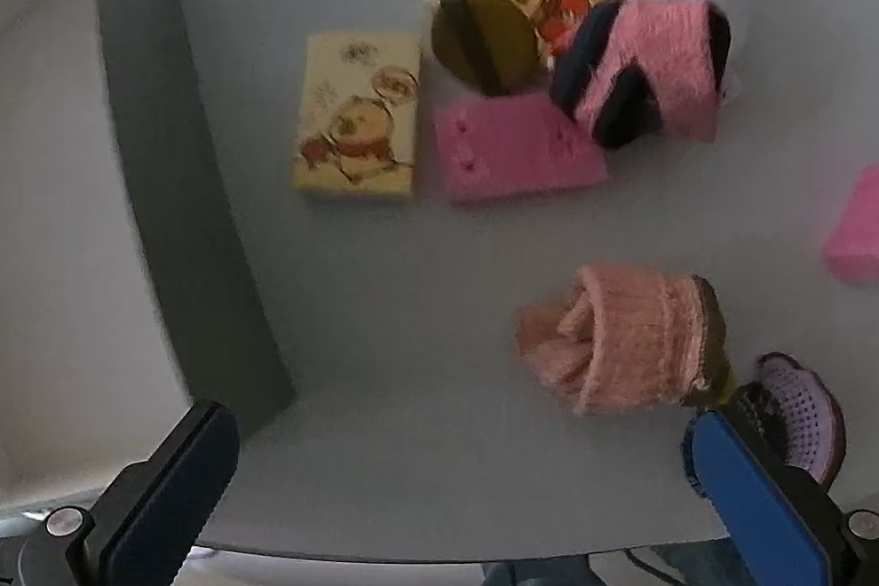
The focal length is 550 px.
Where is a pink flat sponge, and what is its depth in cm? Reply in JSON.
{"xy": [514, 147], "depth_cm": 26.5}
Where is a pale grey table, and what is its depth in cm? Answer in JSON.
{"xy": [368, 397], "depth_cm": 26.9}
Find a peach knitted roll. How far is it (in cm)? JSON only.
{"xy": [622, 342], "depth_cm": 21.8}
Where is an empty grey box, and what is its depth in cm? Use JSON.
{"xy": [12, 193], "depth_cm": 26.5}
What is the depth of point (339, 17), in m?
0.278
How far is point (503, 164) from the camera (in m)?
0.266
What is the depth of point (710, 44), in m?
0.201
